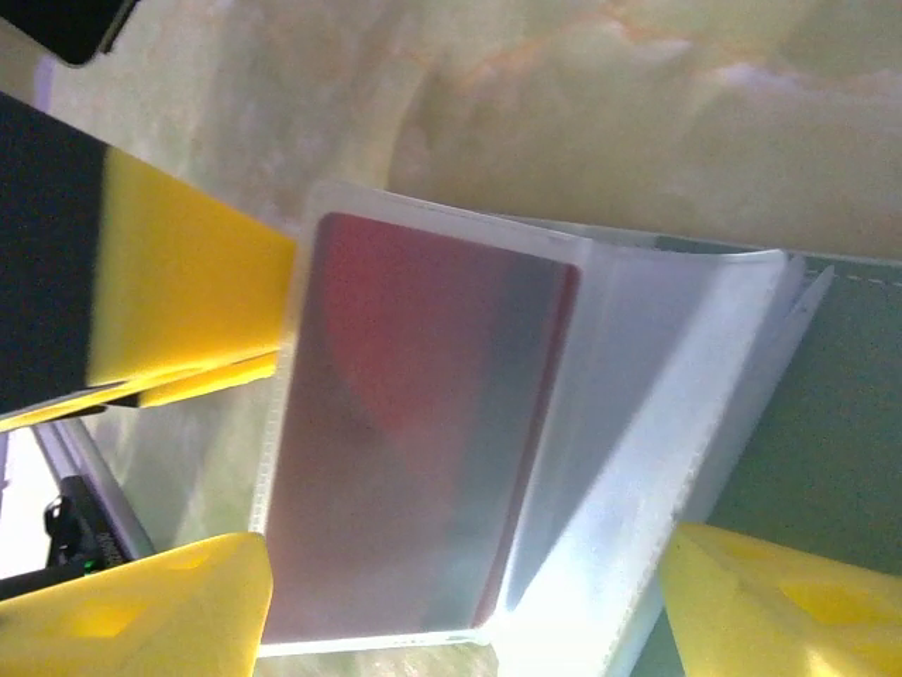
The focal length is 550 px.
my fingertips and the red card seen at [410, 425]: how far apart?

2.4 centimeters

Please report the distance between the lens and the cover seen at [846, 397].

9.1 centimeters

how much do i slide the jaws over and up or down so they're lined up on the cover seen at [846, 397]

6.4 centimeters to the right, then 2.5 centimeters up

